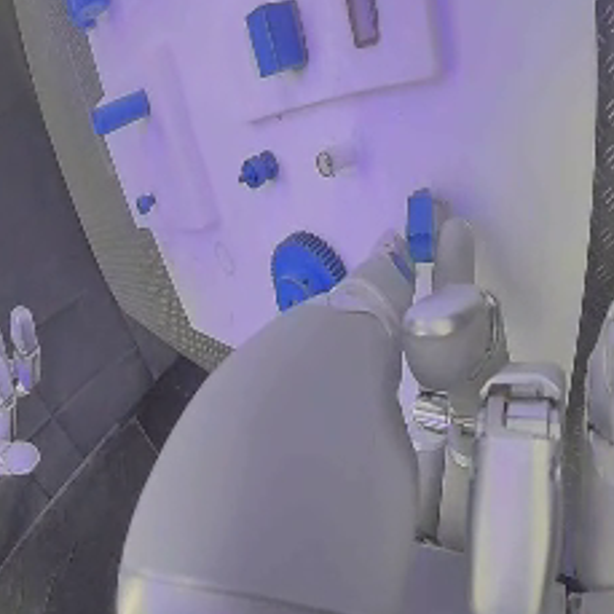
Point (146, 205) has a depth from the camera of 29 cm.
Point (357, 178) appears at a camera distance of 16 cm.
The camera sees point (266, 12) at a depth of 12 cm.
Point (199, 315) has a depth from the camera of 39 cm.
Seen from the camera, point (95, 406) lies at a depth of 109 cm.
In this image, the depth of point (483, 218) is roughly 13 cm.
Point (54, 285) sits 96 cm from the camera.
